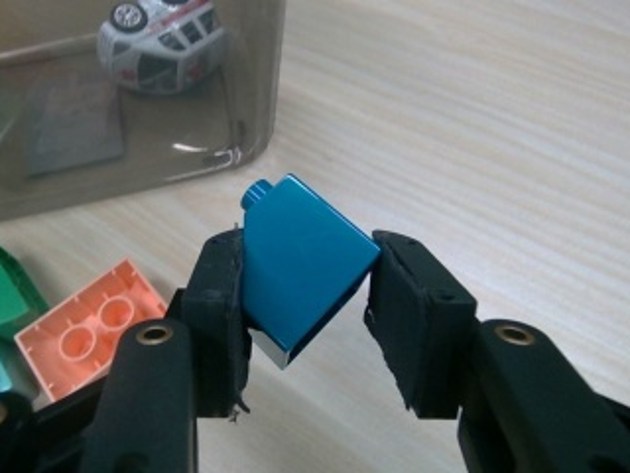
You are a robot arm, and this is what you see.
Can you measure the small toy car at (162, 40) to the blue brick at (306, 267)? Write numbers in words.
Sixteen centimetres
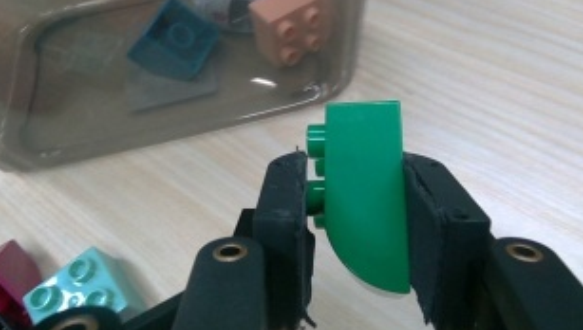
Can you measure the spot at pixel (10, 54) to the bench at (580, 74)? Write numbers in words.
Thirty-three centimetres
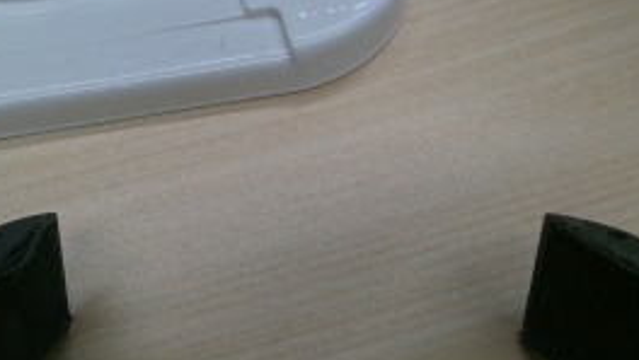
Can you measure the spot at pixel (548, 6) to the white lid at (98, 56)? Write numbers in words.
Twelve centimetres
